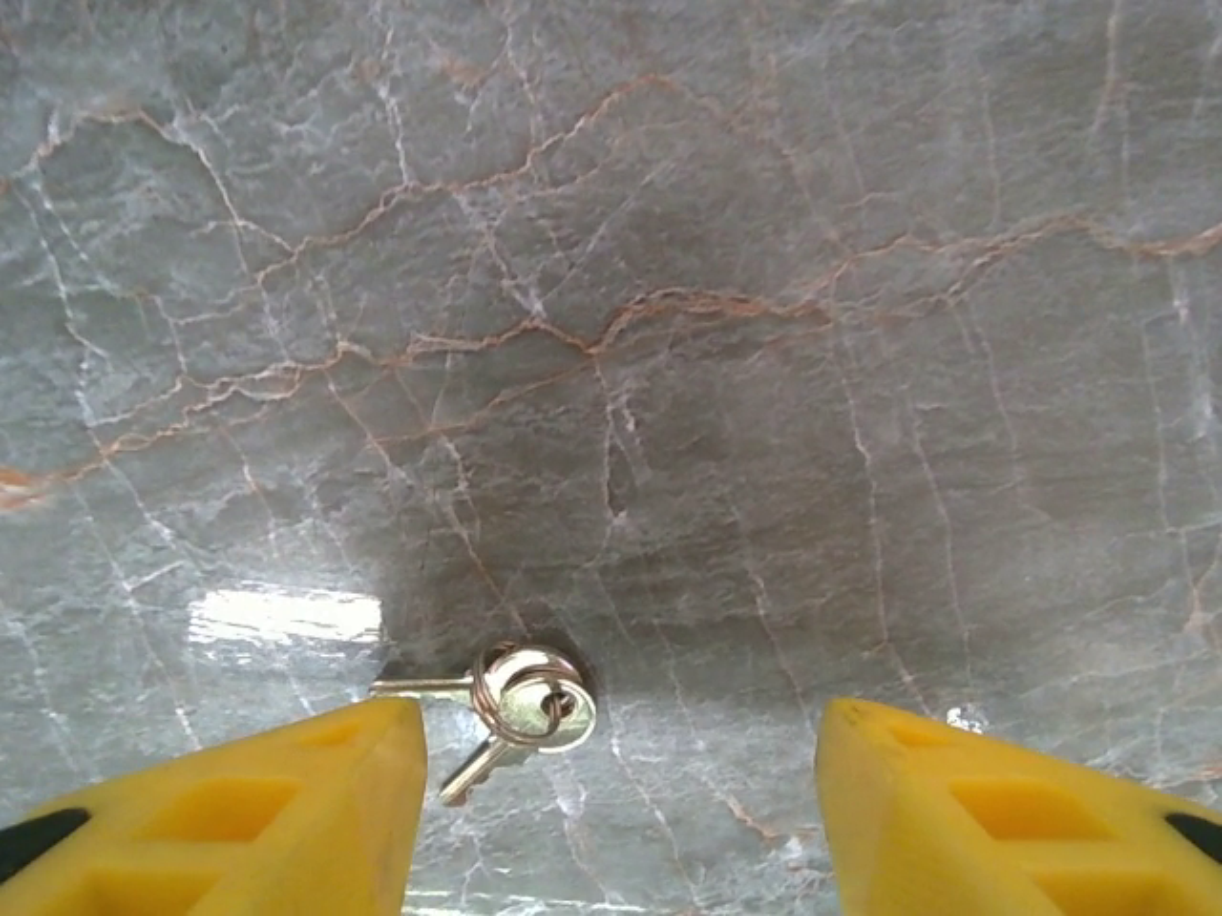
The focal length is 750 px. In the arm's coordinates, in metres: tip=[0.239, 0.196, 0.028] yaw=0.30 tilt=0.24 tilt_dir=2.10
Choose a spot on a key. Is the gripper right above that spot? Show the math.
Key: at (537, 701)
Going straight down, the gripper lands at: (627, 671)
Gap right in the image ~ -0.013 m
Gap up in the image ~ -0.004 m
Image right, in the arm's axes = (cos(yaw), sin(yaw)) = (cos(0.30), sin(0.30)) = (0.955, 0.296)
Image up, in the arm's axes = (-sin(yaw), cos(yaw)) = (-0.296, 0.955)
Move = gap right * image right + gap up * image up = -0.013 * (0.955, 0.296) + (-0.004) * (-0.296, 0.955) = (-0.011, -0.008) m
New position = tip + move = (0.239, 0.196) + (-0.011, -0.008) = (0.228, 0.188) m
Length of the move = sqrt((-0.011)**2 + (-0.008)**2) = 0.014 m
Lined up (within 0.02 m)? 0.014 < 0.02, so yes
